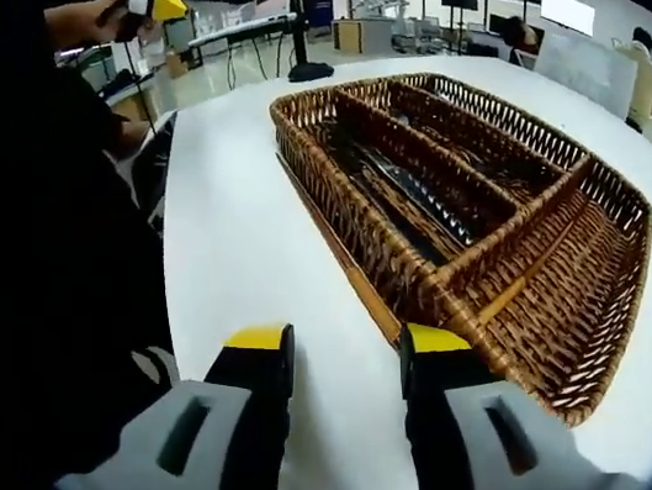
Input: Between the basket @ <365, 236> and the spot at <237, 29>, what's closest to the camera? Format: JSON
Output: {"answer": "basket @ <365, 236>"}
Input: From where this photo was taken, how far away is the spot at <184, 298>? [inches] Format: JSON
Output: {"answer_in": 6.2}
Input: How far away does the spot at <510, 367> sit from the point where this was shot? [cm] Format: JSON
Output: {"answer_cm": 6.7}
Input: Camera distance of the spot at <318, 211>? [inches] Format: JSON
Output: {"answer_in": 7.8}
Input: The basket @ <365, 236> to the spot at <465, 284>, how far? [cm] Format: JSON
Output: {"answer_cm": 6.3}
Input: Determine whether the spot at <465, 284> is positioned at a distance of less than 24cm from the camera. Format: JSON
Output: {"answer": true}
